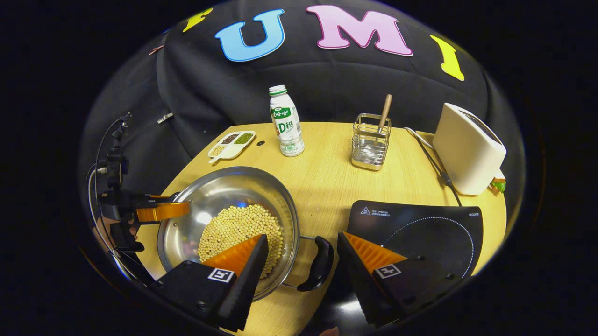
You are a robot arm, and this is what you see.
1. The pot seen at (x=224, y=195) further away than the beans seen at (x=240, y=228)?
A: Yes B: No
A
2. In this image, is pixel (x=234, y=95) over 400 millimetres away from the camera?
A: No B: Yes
B
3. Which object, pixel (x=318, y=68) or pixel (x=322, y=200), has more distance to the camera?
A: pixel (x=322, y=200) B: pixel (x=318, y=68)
B
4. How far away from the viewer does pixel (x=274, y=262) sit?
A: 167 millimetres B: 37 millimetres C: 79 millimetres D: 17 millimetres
A
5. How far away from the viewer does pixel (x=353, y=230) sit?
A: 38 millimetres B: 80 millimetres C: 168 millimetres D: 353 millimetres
C
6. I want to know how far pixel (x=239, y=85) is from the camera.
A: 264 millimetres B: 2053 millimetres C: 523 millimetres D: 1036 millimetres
C
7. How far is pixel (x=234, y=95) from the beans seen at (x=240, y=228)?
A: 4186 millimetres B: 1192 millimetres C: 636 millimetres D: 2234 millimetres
C
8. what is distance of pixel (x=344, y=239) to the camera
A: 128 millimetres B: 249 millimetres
A
